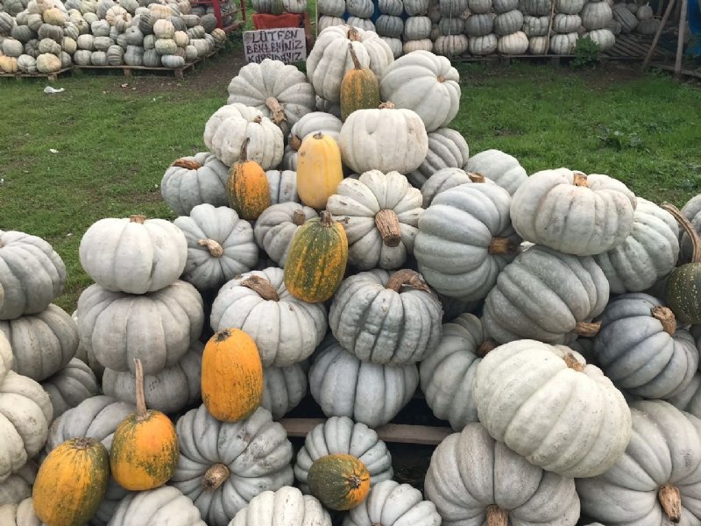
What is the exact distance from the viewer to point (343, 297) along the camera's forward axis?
9.36ft

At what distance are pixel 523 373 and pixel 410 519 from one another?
76cm

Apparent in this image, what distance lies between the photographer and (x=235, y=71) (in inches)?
467

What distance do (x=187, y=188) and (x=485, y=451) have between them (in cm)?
243

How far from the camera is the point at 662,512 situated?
247 centimetres

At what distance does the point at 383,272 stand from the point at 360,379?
57cm

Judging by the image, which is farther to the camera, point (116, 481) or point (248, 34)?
point (248, 34)

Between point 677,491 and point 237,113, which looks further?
point 237,113

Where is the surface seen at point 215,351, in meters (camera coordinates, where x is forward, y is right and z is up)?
(2.49, -0.59, -0.39)

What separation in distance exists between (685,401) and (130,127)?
8724 millimetres

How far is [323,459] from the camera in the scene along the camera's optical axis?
2521mm

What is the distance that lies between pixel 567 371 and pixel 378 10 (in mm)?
9633

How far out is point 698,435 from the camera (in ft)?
8.35

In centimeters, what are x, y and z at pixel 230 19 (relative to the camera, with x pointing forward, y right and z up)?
(1397, -293, 592)

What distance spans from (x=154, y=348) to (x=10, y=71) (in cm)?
1126

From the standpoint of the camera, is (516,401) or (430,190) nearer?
(516,401)

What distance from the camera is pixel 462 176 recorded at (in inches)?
132

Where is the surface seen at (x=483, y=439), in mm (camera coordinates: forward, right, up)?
(2527, 584, -777)

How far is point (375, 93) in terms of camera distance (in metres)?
3.79

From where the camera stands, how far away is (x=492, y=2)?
34.1ft

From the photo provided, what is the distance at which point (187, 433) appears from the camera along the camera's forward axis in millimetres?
2646

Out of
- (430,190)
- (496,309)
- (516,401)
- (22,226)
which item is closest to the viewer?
(516,401)

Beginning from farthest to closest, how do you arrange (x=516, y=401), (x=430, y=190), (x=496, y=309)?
1. (x=430, y=190)
2. (x=496, y=309)
3. (x=516, y=401)
